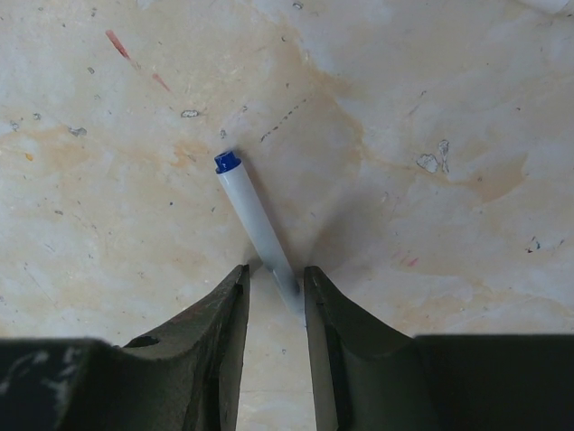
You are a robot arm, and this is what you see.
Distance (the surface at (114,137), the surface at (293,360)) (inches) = 5.1
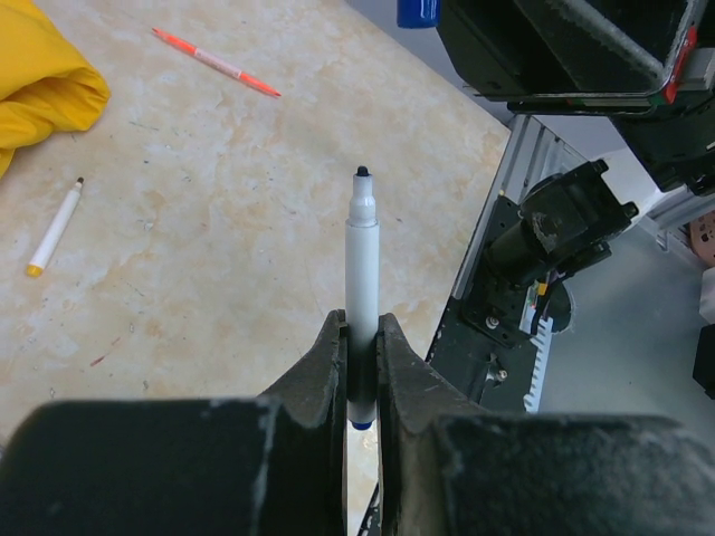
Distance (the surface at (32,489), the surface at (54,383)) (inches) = 12.2
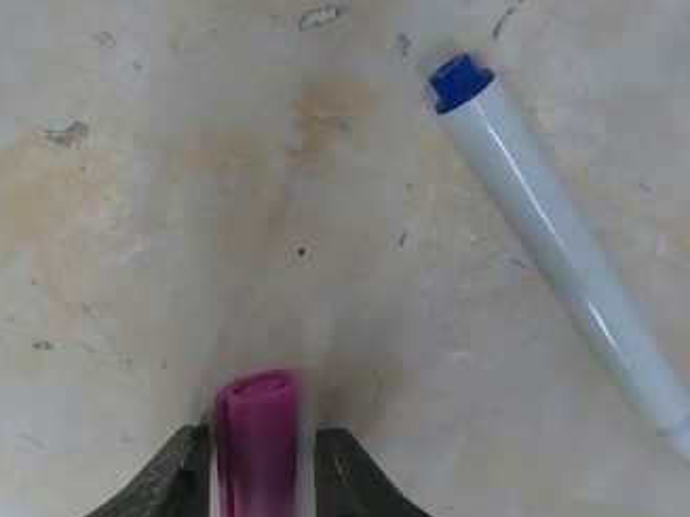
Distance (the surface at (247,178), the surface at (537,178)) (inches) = 1.8
